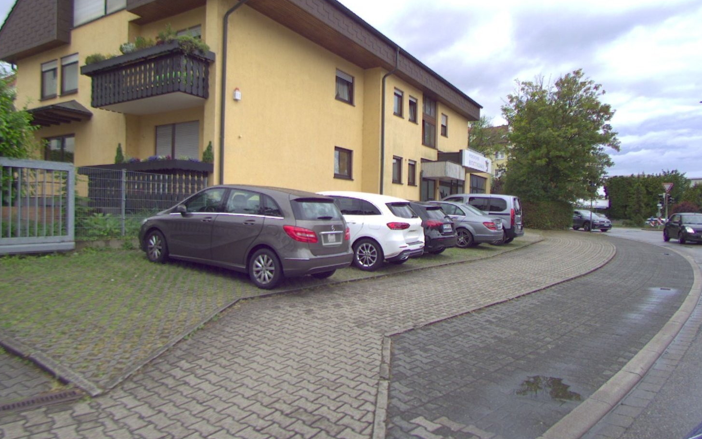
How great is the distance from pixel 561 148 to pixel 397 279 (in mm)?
26674

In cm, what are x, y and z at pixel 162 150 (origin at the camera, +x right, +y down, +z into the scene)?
(-583, -204, 1422)

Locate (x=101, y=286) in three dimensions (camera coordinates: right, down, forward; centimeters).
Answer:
(-349, 91, 640)

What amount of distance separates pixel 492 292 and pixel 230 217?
14.9 ft

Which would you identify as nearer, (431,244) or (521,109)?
(431,244)

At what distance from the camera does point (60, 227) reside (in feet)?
31.2

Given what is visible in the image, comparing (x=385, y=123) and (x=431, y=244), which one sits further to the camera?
(x=385, y=123)

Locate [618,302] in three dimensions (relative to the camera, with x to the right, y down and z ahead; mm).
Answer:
(4338, 1298, 8291)

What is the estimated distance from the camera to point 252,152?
1356 centimetres

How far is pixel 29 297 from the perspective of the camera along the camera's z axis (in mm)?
5460

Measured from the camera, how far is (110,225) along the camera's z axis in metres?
9.92

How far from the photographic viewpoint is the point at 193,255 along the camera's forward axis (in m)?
8.19

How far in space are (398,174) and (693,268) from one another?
34.9 feet

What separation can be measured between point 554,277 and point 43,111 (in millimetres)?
15248

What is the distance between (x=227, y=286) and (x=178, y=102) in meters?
7.72

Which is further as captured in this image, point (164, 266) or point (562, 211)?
point (562, 211)

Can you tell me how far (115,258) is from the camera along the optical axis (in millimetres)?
8571

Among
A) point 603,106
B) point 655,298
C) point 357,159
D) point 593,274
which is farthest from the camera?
point 603,106

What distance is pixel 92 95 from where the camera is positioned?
13.3 metres

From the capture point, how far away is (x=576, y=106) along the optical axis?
32.0m

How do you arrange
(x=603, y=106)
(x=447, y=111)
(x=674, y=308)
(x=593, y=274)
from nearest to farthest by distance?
(x=674, y=308) → (x=593, y=274) → (x=447, y=111) → (x=603, y=106)

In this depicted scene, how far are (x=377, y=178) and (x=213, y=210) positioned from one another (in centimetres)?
1159

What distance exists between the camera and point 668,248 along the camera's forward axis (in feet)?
68.1
